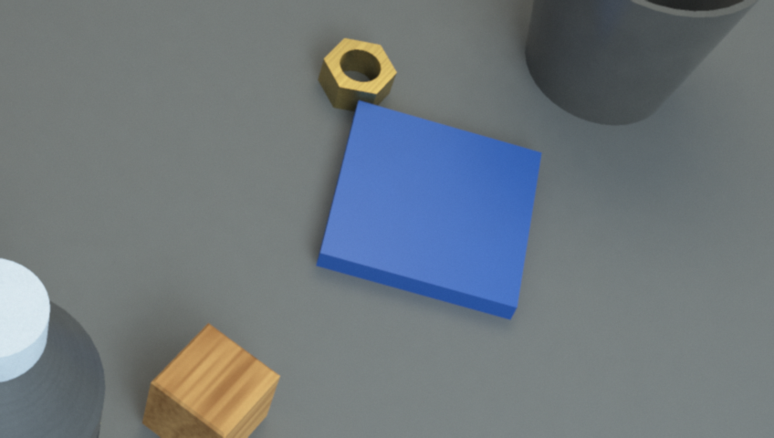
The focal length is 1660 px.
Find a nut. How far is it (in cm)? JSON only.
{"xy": [360, 62], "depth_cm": 67.0}
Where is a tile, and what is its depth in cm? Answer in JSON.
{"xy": [432, 211], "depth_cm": 63.2}
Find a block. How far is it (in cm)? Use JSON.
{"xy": [210, 391], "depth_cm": 54.3}
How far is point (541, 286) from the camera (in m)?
0.63
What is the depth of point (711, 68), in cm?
72.0
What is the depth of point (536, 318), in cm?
62.5
